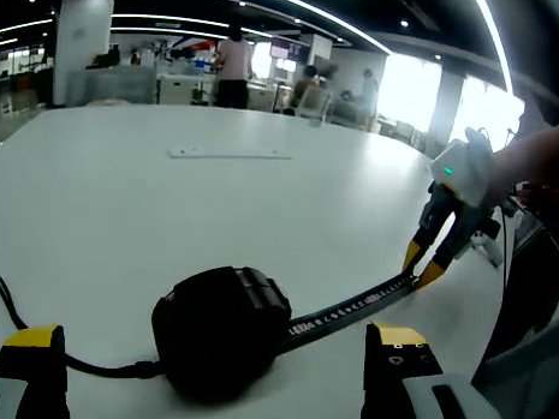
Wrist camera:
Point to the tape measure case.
(219, 330)
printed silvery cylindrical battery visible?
No
